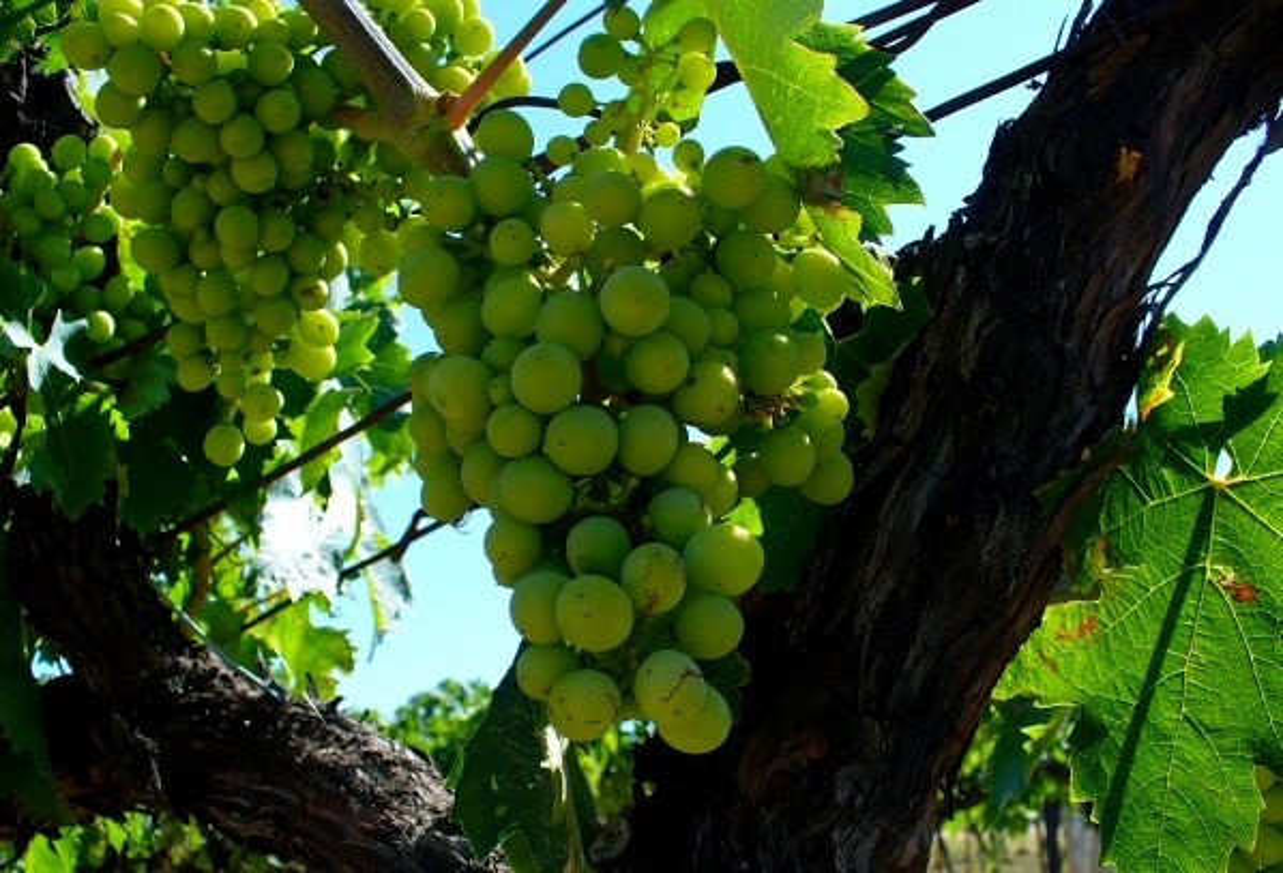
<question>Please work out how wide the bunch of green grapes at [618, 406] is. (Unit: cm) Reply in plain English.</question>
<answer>The width across the bunch of green grapes at [618, 406] works out to 11.0 cm.</answer>
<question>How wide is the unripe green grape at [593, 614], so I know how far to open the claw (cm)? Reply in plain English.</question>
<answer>The real-world width of the unripe green grape at [593, 614] is close to 2.0 cm.</answer>
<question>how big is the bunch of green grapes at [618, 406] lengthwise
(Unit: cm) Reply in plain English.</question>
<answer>The length of the bunch of green grapes at [618, 406] is about 15.6 cm.</answer>
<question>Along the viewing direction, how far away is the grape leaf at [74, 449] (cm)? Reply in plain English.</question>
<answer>From where the picture was taken, the grape leaf at [74, 449] is about 88.8 cm away.</answer>
